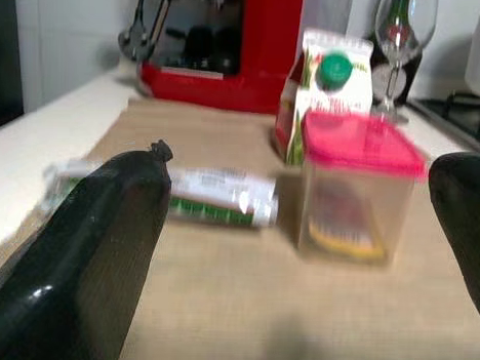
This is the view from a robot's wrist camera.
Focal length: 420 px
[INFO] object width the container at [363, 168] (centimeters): 5.1
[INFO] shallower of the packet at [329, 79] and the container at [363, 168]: container
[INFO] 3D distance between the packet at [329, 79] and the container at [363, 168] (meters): 0.144
